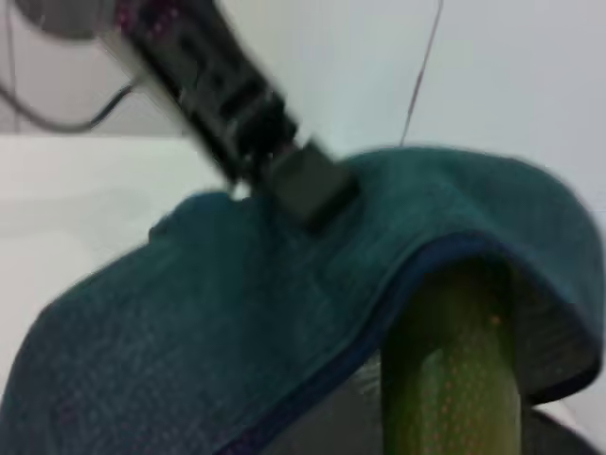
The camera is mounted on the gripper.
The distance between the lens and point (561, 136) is 0.40 metres.
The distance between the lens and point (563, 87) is 0.39 metres.
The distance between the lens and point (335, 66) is 0.64 metres.
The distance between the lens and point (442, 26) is 0.49 metres.
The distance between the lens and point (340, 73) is 0.64 metres.
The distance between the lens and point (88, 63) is 1.02 metres.
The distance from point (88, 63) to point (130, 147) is 0.41 metres.
